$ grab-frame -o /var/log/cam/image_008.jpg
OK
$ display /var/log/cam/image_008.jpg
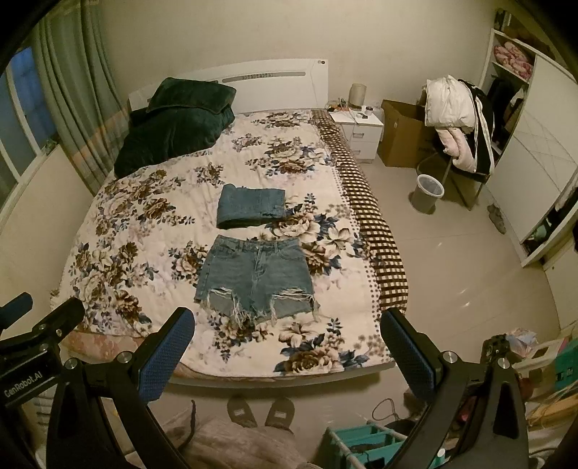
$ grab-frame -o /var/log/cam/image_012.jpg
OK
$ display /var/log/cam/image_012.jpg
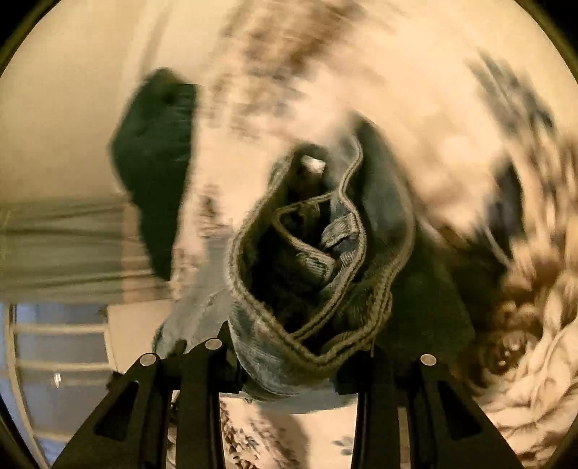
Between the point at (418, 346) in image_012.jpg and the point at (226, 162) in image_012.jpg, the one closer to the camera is the point at (418, 346) in image_012.jpg.
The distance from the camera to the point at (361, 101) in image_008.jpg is 1.69 meters.
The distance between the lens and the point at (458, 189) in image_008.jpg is 1.82 meters.
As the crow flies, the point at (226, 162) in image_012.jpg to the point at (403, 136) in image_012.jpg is 0.30 meters.
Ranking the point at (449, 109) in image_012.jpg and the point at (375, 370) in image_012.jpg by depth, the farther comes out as the point at (449, 109) in image_012.jpg.
